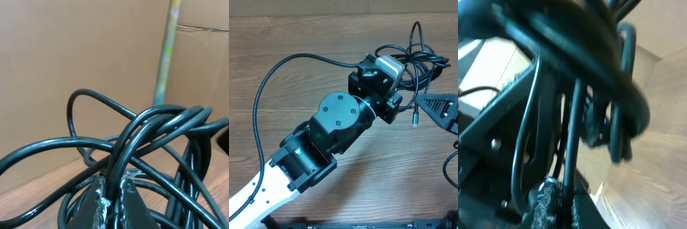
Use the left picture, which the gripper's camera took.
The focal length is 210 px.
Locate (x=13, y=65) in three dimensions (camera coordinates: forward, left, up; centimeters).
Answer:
(48.1, 23.3, 11.4)

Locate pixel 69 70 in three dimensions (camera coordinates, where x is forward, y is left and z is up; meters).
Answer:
(0.581, 0.127, 0.124)

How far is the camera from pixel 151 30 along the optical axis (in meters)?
0.735

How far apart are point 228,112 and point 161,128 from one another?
74.8 centimetres

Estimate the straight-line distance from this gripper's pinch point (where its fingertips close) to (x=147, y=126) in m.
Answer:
0.033

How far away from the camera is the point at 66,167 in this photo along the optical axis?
0.694m

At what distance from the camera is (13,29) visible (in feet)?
1.477

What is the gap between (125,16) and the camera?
2.076 feet

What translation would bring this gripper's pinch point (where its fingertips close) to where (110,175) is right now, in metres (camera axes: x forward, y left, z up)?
(-0.003, 0.002, 0.007)

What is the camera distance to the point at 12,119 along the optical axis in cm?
53.0

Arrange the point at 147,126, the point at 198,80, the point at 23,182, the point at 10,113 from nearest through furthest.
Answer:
the point at 147,126 < the point at 10,113 < the point at 23,182 < the point at 198,80

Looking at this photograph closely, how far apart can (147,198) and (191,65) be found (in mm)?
522

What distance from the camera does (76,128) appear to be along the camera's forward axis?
2.230 ft

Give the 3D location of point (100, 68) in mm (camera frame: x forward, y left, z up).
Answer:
(650, 45, 145)

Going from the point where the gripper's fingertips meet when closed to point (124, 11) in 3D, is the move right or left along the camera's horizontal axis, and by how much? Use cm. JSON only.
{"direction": "right", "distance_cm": 2.9}

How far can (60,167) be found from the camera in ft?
2.277

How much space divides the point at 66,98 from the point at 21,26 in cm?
22.2

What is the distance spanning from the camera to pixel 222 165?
739 millimetres

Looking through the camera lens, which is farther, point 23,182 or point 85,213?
point 23,182

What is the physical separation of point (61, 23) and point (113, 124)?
1.335ft

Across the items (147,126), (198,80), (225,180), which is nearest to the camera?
(147,126)

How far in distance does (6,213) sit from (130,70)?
572 mm

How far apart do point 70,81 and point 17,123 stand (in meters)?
0.182

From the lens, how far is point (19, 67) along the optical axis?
1.613ft

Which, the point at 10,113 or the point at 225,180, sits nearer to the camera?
the point at 10,113

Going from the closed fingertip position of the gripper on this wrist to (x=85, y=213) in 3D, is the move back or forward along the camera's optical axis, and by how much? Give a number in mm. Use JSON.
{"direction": "back", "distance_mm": 34}

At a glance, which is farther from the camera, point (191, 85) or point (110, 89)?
point (191, 85)
